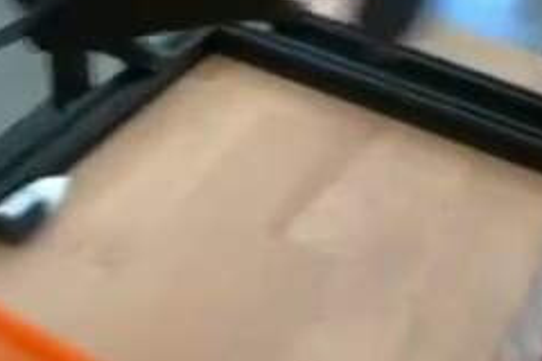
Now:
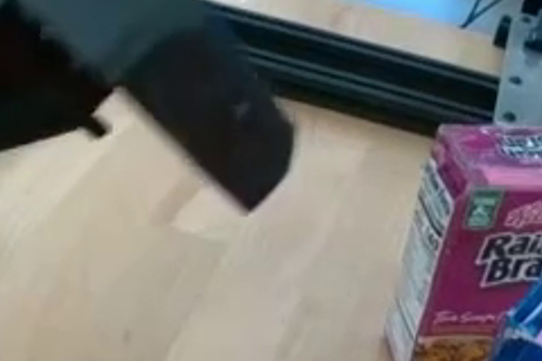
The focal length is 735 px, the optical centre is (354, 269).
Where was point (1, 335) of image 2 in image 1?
[125, 328]
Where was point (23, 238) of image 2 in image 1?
[146, 234]
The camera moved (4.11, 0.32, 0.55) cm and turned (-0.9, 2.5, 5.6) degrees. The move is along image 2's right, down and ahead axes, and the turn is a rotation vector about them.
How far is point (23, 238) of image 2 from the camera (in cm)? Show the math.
Match in image 1: (146, 234)
Lens distortion: small
Without the rotation = (146, 234) rotated by (0.9, -2.5, -5.6) degrees = (108, 244)
Disparity in x = 108 - 23 = 85 px
Pixels from centre = 108 - 354 = -246 px
Depth = (focal length * move right - pixels from centre * move ahead) / disparity = (735 * 4.11 - (-246) * 0.55) / 85 = (3020.85 - (-135.3)) / 85 = 3156.15 / 85 = 37.1 cm
